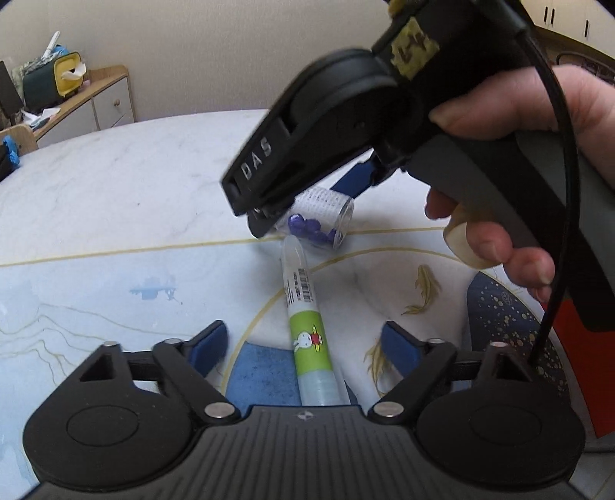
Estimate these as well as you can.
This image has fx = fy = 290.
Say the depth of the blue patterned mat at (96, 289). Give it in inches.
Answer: 6.7 inches.
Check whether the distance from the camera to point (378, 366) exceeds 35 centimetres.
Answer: Nope.
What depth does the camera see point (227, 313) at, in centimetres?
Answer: 17.1 centimetres.
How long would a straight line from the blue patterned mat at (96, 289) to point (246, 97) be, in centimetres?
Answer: 98.4 centimetres.
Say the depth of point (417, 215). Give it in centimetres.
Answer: 25.3 centimetres.
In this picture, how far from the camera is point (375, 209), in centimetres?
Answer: 25.5 centimetres.
